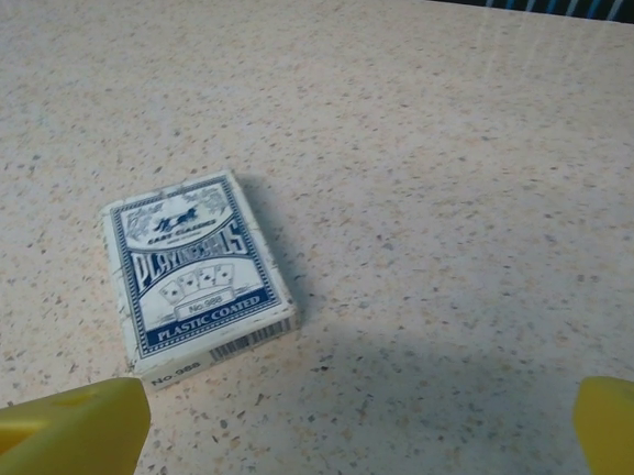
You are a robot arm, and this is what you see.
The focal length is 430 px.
To grasp the box, what opening width is needed? Roughly is fine. Write numbers in words.
=> Sixty-three millimetres
Quick one: depth of the box? Roughly is fine. Write numbers in words.
=> One hundred seventy-three millimetres
